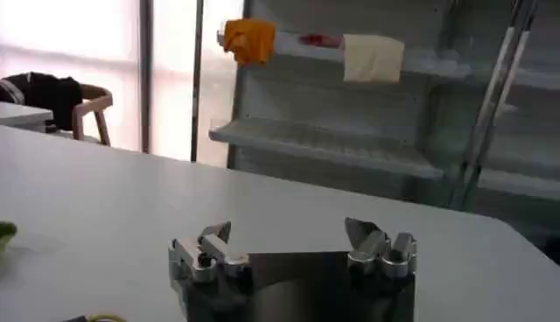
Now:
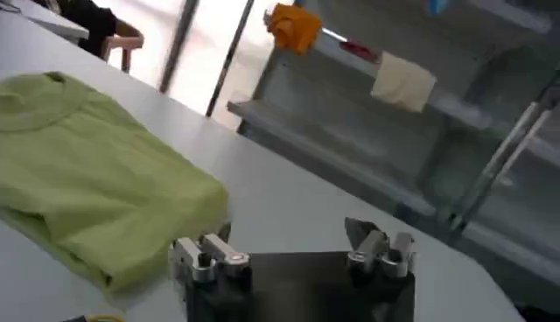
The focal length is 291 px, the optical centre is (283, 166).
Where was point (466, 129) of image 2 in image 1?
[449, 82]
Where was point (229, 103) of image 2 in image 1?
[211, 133]
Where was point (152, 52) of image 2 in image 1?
[124, 104]
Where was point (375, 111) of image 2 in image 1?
[355, 92]
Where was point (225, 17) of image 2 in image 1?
[182, 49]
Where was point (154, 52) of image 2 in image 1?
[125, 104]
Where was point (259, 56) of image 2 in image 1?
[225, 77]
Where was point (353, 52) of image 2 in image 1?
[315, 44]
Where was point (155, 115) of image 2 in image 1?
[133, 180]
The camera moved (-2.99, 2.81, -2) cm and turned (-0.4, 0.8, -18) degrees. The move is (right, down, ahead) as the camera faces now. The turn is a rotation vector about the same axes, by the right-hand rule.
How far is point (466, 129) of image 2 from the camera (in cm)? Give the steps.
Match in image 1: (449, 82)
Lens distortion: small
Corrected for the turn = (449, 82) rotated by (0.4, -0.8, 18) degrees = (462, 135)
Shift in y = 135 − 129 = 6 px, too small to triangulate
Estimated depth ≈ 126.2 cm
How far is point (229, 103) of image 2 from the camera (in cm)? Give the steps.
Match in image 1: (211, 133)
Lens distortion: small
Corrected for the turn = (211, 133) rotated by (0.4, -0.8, 18) degrees = (221, 109)
Shift in x = 221 − 229 = -8 px, too small to triangulate
Estimated depth ≈ 117.2 cm
